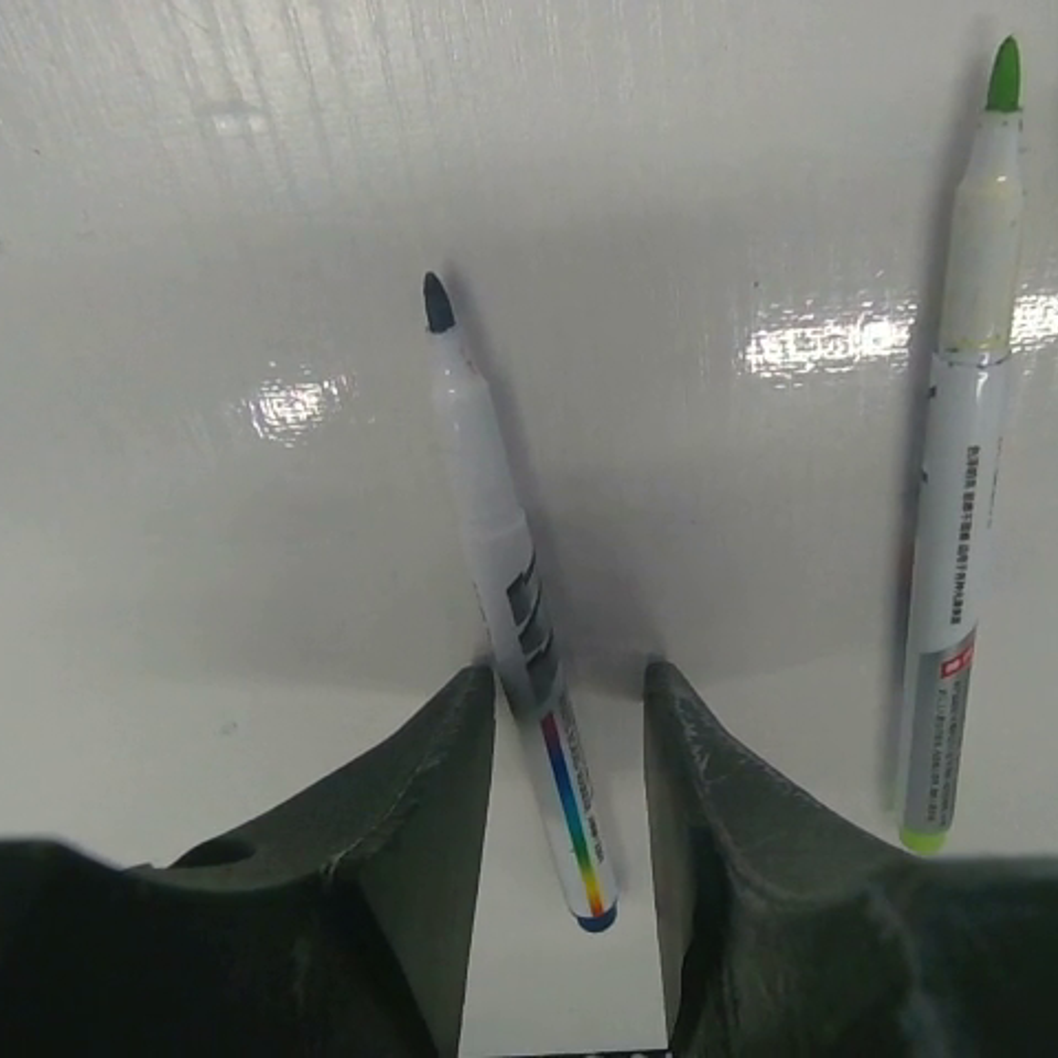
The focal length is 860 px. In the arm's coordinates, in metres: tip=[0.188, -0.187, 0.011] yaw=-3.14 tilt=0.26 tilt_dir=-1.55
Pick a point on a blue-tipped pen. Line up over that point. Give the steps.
Blue-tipped pen: at (512, 596)
Where the gripper would land: (567, 680)
Offset right in the picture ≈ -0.008 m
Offset up in the picture ≈ 0.021 m
Picture right, in the arm's axes = (cos(yaw), sin(yaw)) = (cos(-3.14), sin(-3.14)) = (-1.000, -0.002)
Picture up, in the arm's axes = (-sin(yaw), cos(yaw)) = (0.002, -1.000)
Move = offset right * picture right + offset up * picture up = -0.008 * (-1.000, -0.002) + 0.021 * (0.002, -1.000) = (0.008, -0.021) m
Goal = tip + move = (0.188, -0.187) + (0.008, -0.021) = (0.196, -0.208) m
Length of the move = sqrt(0.008^2 + (-0.021)^2) = 0.022 m
Lined up already (within 0.02 m)? 0.022 >= 0.02, so no
